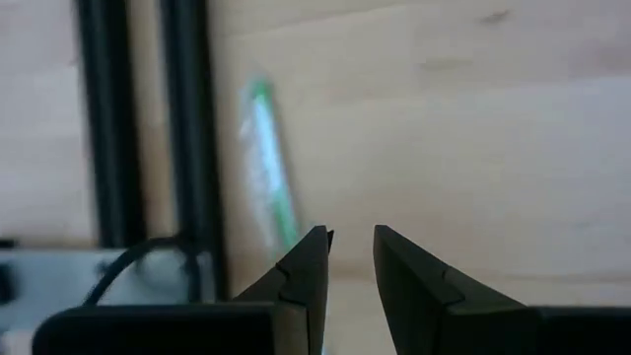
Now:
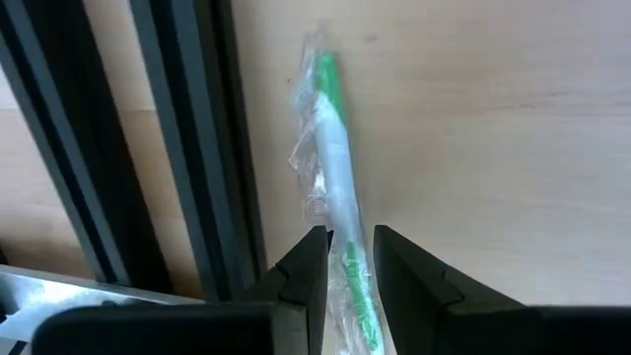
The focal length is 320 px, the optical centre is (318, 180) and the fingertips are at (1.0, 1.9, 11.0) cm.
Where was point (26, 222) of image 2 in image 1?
[48, 223]
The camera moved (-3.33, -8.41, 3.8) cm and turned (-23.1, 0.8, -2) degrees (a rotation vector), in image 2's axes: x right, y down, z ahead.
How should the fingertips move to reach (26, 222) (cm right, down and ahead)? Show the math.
Match in image 1: (48, 223)
Lens distortion: small
Without the rotation = (48, 223) rotated by (23.1, -0.8, 2) degrees = (32, 81)
Disparity in y = 81 - 222 = -141 px
Pixels from centre = 81 - 180 = -99 px
Depth = (focal length * move down - pixels from centre * move ahead) / disparity = (320 * (-8.41) - (-99) * 3.8) / (-141) = (-2691.2 - (-376.2)) / (-141) = -2315 / (-141) = 16.4 cm
Right of the camera: about -15.2 cm
Down from the camera: about 2.2 cm
From the fingertips = (right, down, depth) - fingertips = (-15.2, 2.2, 16.4) - (1.0, 1.9, 11.0) = (-16.2, 0.3, 5.4) cm
Between the fingers? no
